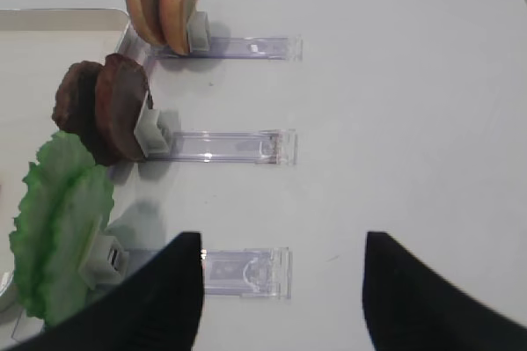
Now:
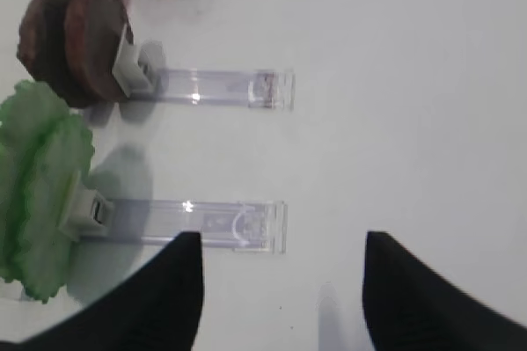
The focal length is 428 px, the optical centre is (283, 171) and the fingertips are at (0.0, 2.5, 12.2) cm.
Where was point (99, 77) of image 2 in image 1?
[122, 136]
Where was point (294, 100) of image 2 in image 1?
[297, 156]
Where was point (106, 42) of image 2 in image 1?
[129, 106]
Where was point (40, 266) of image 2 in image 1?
[59, 306]
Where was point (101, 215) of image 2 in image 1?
[117, 263]
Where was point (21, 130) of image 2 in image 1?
[55, 172]
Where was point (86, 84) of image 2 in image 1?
[111, 141]
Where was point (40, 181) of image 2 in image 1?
[67, 218]
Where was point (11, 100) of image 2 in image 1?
[49, 145]
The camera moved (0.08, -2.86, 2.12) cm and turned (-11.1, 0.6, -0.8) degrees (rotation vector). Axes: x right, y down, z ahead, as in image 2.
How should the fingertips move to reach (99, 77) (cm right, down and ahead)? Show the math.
Same point in image 1: (122, 136)
Lens distortion: small
Corrected for the turn = (122, 136) rotated by (11.1, -0.6, 0.8) degrees = (112, 47)
Disparity in y = 47 - 77 = -30 px
Pixels from centre = 47 - 171 = -124 px
Depth = (focal length * move down - pixels from centre * move ahead) / disparity = (428 * (-2.86) - (-124) * 2.12) / (-30) = (-1224.08 - (-262.88)) / (-30) = -961.2 / (-30) = 32.0 cm
Right of the camera ≈ -13.6 cm
Down from the camera ≈ -6.9 cm
Offset = (right, down, depth) - fingertips = (-13.6, -6.9, 32.0) - (0.0, 2.5, 12.2) = (-13.6, -9.4, 19.8) cm
If I closed now, would that point be between the fingertips? no
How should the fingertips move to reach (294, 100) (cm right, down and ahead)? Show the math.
Same point in image 1: (297, 156)
Lens distortion: small
Corrected for the turn = (297, 156) rotated by (11.1, -0.6, 0.8) degrees = (294, 72)
Disparity in y = 72 - 100 = -28 px
Pixels from centre = 72 - 171 = -99 px
Depth = (focal length * move down - pixels from centre * move ahead) / disparity = (428 * (-2.86) - (-99) * 2.12) / (-28) = (-1224.08 - (-209.88)) / (-28) = -1014.2 / (-28) = 36.2 cm
Right of the camera = (x - centre x) * depth / focal length = (294 - 283) * 36.2 / 428 = 0.9 cm
Down from the camera = (y - centre y) * depth / focal length = (100 - 171) * 36.2 / 428 = -6.0 cm
Offset = (right, down, depth) - fingertips = (0.9, -6.0, 36.2) - (0.0, 2.5, 12.2) = (0.9, -8.5, 24.0) cm
If I closed now, would that point be between the fingertips? no
